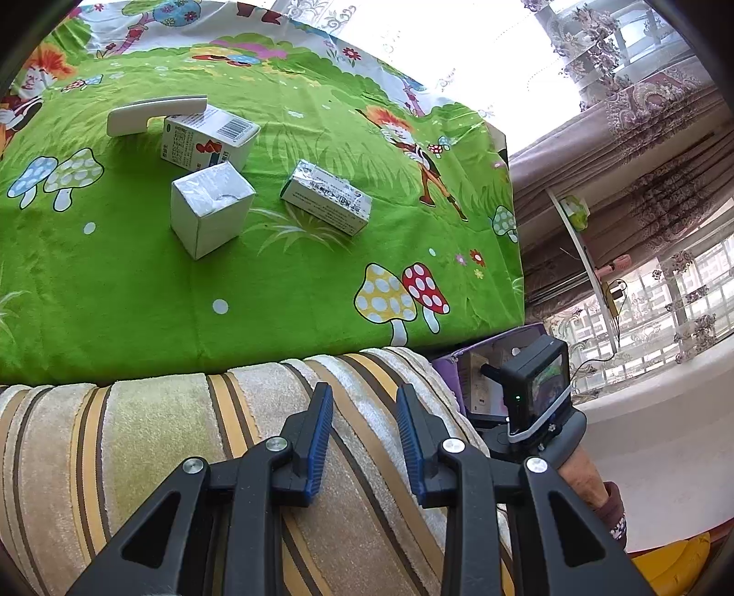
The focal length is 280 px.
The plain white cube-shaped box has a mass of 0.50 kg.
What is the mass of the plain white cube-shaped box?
0.50 kg
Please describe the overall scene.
Several small, mostly white boxes and a curved white object rest on a brightly printed cloth, with a striped upholstered surface in the foreground. The black jaws of a gripper extend into view from the bottom, and a hand holding a dark device is visible at the right. Patterned curtains and a bright window appear in the background.
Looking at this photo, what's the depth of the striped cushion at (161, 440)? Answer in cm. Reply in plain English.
The distance from the camera to the striped cushion at (161, 440) is 8cm.
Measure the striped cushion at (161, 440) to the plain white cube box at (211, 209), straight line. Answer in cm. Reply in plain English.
Measured point to point, the striped cushion at (161, 440) and the plain white cube box at (211, 209) are 11cm apart.
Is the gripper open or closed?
The gripper is open, with a clear gap between its two jaws.
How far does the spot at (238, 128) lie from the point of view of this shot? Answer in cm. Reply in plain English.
Measured from the camera, the spot at (238, 128) is 16cm away.
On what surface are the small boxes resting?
A green cartoon-print cloth
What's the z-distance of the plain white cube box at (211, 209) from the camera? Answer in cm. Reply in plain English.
The scene depth at the plain white cube box at (211, 209) is 13cm.
